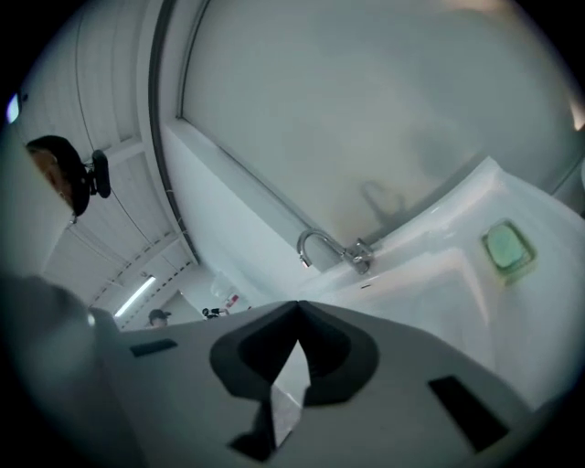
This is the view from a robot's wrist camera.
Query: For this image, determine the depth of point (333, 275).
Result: Point (333, 275) sits about 61.2 cm away.
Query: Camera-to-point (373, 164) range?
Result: Its depth is about 42.1 cm.
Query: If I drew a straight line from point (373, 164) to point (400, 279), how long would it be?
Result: 38.5 cm or so.
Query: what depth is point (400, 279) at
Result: I'd estimate 33.1 cm.
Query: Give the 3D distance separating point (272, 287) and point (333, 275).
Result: Looks like 84.7 cm.
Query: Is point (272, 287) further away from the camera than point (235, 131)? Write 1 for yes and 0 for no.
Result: 1
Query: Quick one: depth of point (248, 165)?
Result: Close to 74.3 cm.
